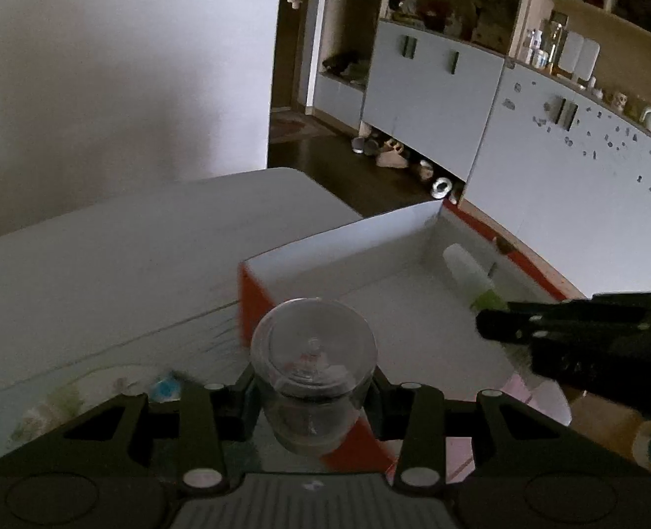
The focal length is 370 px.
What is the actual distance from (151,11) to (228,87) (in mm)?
406

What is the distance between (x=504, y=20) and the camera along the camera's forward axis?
1632mm

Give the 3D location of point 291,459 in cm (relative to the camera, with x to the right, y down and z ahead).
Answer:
(-3.0, 17.4, 29.9)

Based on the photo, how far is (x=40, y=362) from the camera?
1.038ft

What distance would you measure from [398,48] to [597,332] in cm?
247.4

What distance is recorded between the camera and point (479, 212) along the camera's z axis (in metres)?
2.060

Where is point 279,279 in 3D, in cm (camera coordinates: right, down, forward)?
(-4.5, 1.5, 36.8)

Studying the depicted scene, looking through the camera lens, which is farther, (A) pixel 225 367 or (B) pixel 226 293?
(B) pixel 226 293

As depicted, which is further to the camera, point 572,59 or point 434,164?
point 434,164

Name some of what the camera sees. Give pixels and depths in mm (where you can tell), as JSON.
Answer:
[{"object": "small clear glass cup", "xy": [314, 346]}, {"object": "white table", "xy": [93, 272], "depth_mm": 429}, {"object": "glue stick", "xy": [469, 272], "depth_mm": 230}, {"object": "open box", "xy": [340, 242], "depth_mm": 396}]

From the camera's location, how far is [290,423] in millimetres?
123

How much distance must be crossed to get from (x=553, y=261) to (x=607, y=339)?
196.3 cm

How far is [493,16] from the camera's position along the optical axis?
5.578 feet

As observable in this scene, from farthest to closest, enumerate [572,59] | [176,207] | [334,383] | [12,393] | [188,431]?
[572,59] → [176,207] → [12,393] → [334,383] → [188,431]

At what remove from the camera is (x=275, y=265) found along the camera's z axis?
352 mm

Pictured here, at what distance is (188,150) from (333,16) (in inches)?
84.66

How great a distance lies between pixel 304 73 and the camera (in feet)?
9.424

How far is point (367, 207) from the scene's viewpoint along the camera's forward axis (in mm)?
2086
